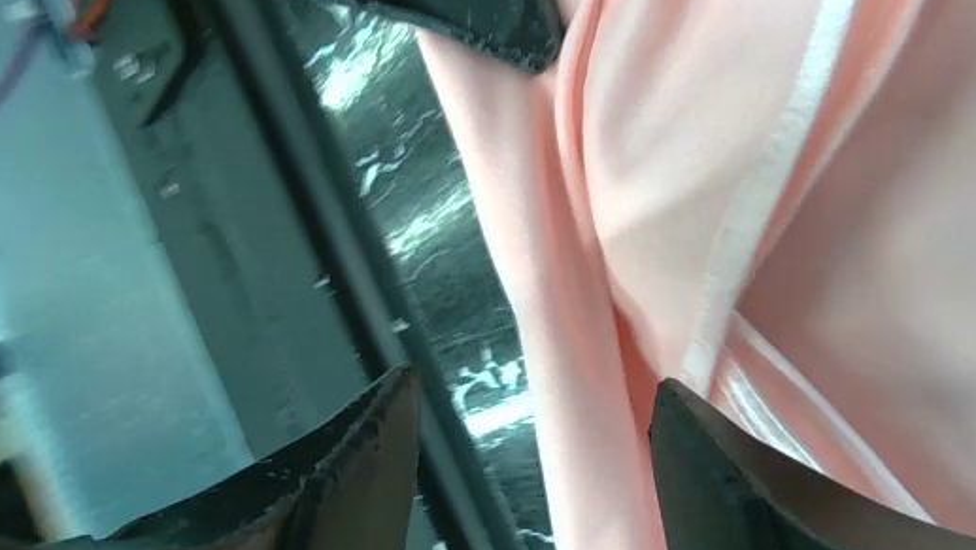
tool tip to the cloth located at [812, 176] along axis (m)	0.023
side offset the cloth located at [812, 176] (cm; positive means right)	5.3
